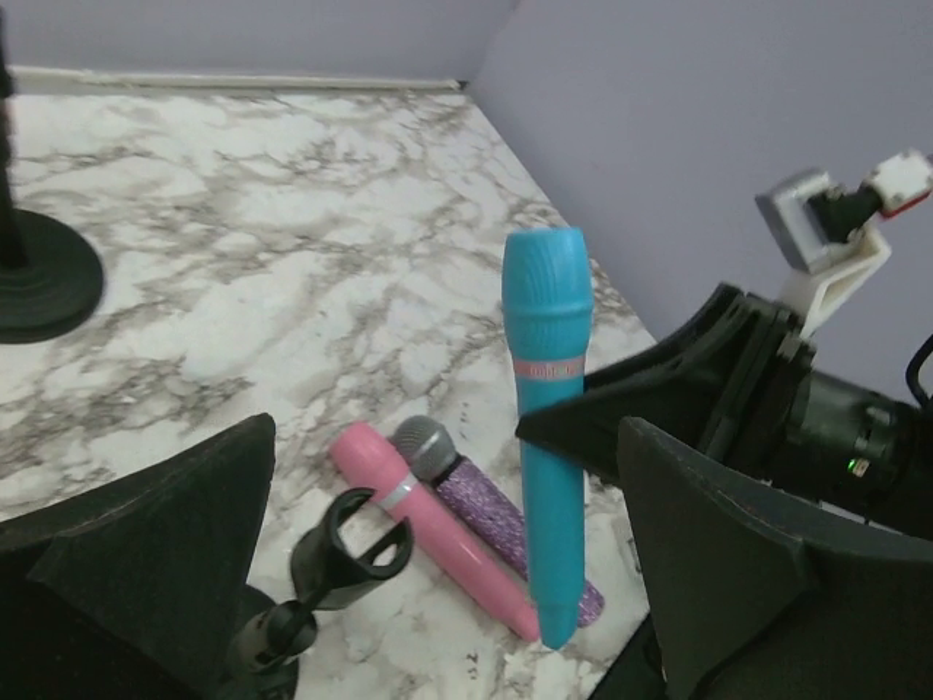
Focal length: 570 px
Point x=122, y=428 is 0.0 centimetres above the work surface.
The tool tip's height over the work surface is 32.0 centimetres.
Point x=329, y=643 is 0.0 centimetres above the work surface.
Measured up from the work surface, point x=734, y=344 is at 33.0 centimetres.
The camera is 43.8 centimetres above the work surface.
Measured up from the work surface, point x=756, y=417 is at 31.7 centimetres.
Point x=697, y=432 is 29.3 centimetres above the work surface.
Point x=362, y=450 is 4.1 centimetres above the work surface.
